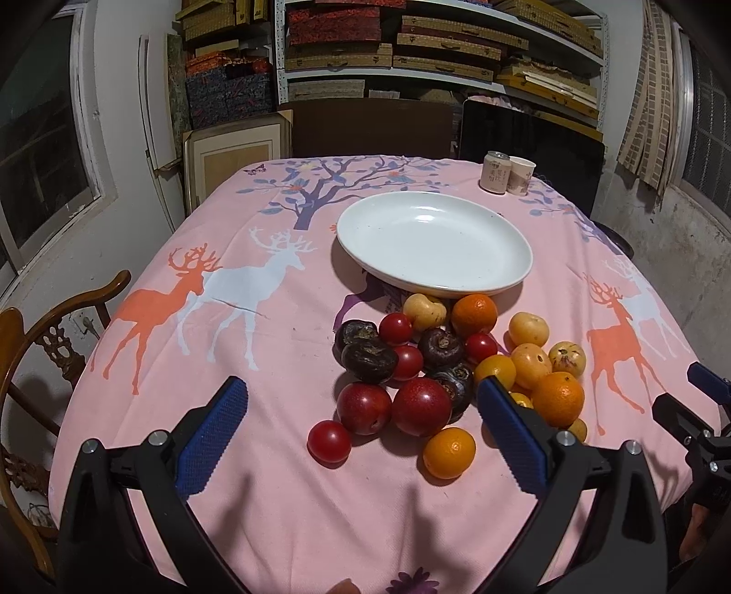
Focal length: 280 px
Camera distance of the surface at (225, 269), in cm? 32.6
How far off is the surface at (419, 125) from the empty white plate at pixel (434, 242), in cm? 118.5
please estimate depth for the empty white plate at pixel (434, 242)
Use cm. 37.1
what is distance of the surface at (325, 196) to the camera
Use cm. 49.5
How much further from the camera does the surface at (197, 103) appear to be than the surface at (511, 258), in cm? 80.0
